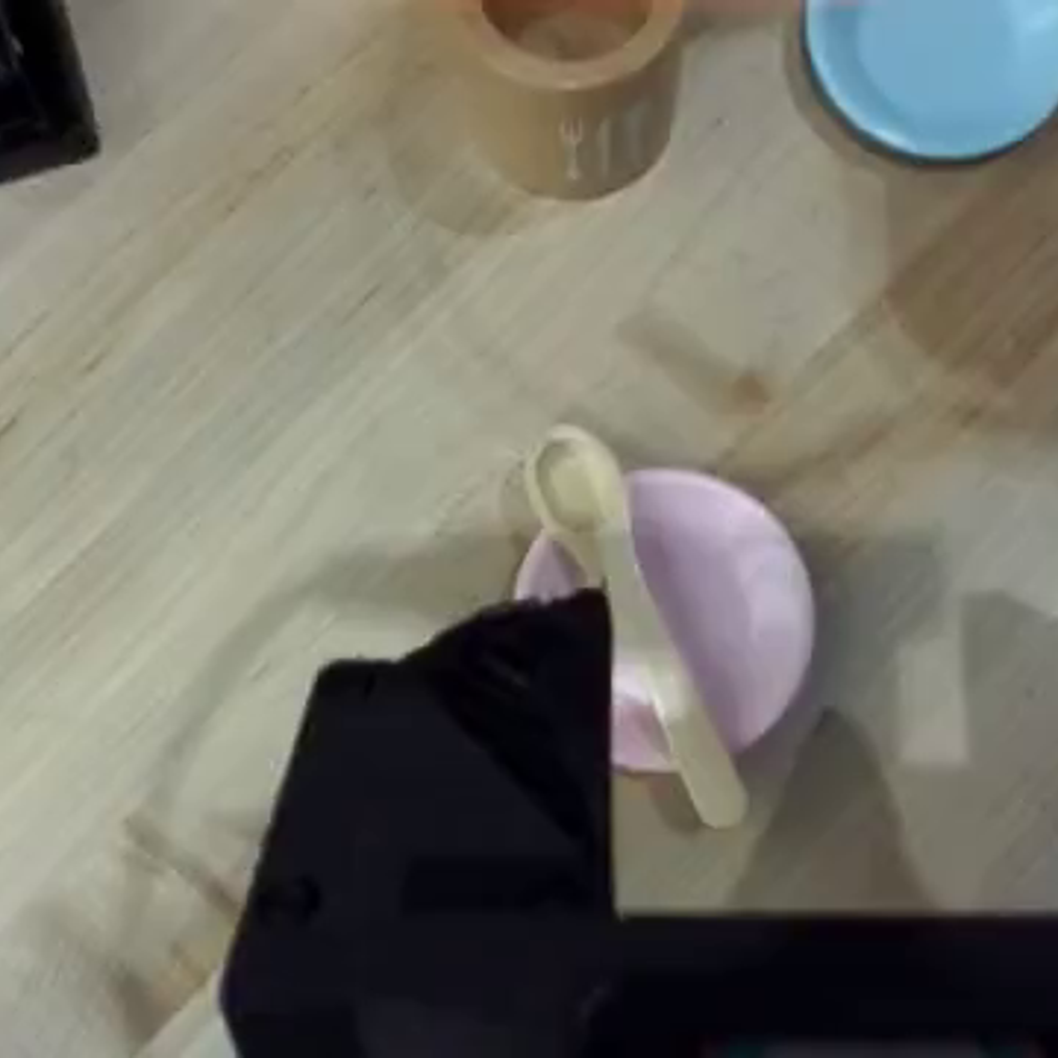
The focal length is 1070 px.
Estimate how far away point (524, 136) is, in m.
0.278
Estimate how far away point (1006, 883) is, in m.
0.286
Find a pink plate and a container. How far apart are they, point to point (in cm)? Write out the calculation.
Pink plate: pixel (718, 606), depth ≈ 28.9 cm
Container: pixel (559, 72), depth ≈ 25.5 cm
Gap in the image plane ≈ 13.6 cm
Depth gap = 28.9 − 25.5 = 3.4 cm
Distance = √(gap in the image plane² + depth gap²) = √(13.6² + 3.4²) = 14.0 cm
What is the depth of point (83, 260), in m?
0.302
